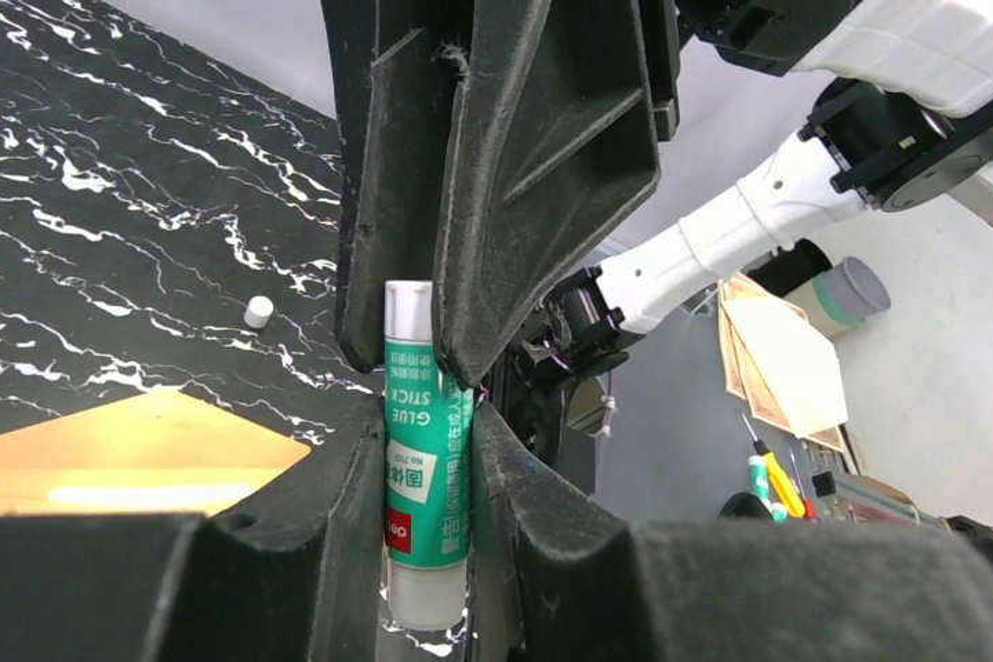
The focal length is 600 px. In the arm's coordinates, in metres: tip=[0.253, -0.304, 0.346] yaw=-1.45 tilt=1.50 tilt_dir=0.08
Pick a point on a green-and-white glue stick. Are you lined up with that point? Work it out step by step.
Green-and-white glue stick: pixel (425, 403)
Spot straight below the gripper: (427, 407)
Gap right in the picture ≈ -0.013 m
Gap up in the picture ≈ -0.014 m
Picture right, in the arm's axes = (cos(yaw), sin(yaw)) = (cos(-1.45), sin(-1.45)) = (0.121, -0.993)
Picture up, in the arm's axes = (-sin(yaw), cos(yaw)) = (0.993, 0.121)
Move = gap right × picture right + gap up × picture up = -0.013 × (0.121, -0.993) + (-0.014) × (0.993, 0.121) = (-0.015, 0.011) m
Target = tip + move = (0.253, -0.304) + (-0.015, 0.011) = (0.238, -0.293) m
Length of the move = √((-0.015)² + 0.011²) = 0.019 m
Lined up (within 0.02 m)? 0.019 < 0.02, so yes
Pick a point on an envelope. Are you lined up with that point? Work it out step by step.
Envelope: pixel (153, 454)
Spot straight below the gripper: (427, 407)
Gap right in the picture ≈ -0.055 m
Gap up in the picture ≈ 0.104 m (as if seen from straight overhead; perspective puts the point's pixel below the landing spot)
Picture right, in the arm's axes = (cos(yaw), sin(yaw)) = (cos(-1.45), sin(-1.45)) = (0.121, -0.993)
Picture up, in the arm's axes = (-sin(yaw), cos(yaw)) = (0.993, 0.121)
Move = gap right × picture right + gap up × picture up = -0.055 × (0.121, -0.993) + 0.104 × (0.993, 0.121) = (0.097, 0.067) m
Target = tip + move = (0.253, -0.304) + (0.097, 0.067) = (0.350, -0.237) m
Length of the move = √(0.097² + 0.067²) = 0.118 m
Lined up (within 0.02 m)? 0.118 ≥ 0.02, so no
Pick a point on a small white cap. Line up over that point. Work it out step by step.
Small white cap: pixel (259, 309)
Spot straight below the gripper: (427, 407)
Gap right in the picture ≈ -0.005 m
Gap up in the picture ≈ 0.239 m
Picture right, in the arm's axes = (cos(yaw), sin(yaw)) = (cos(-1.45), sin(-1.45)) = (0.121, -0.993)
Picture up, in the arm's axes = (-sin(yaw), cos(yaw)) = (0.993, 0.121)
Move = gap right × picture right + gap up × picture up = -0.005 × (0.121, -0.993) + 0.239 × (0.993, 0.121) = (0.237, 0.034) m
Target = tip + move = (0.253, -0.304) + (0.237, 0.034) = (0.490, -0.270) m
Length of the move = √(0.237² + 0.034²) = 0.239 m
Lined up before moving (within 0.02 m)? 0.239 ≥ 0.02, so no
